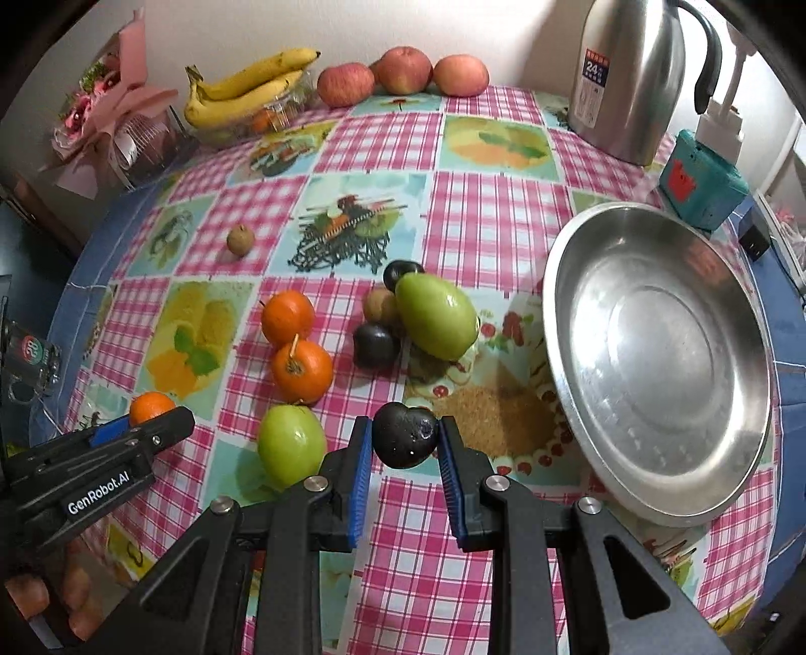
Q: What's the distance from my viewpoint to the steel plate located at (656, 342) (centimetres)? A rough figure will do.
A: 17 cm
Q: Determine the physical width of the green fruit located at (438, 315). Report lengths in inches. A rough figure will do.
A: 2 in
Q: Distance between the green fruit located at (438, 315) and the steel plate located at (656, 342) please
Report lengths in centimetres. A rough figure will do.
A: 17 cm
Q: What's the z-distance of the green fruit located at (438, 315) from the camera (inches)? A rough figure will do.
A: 6 in
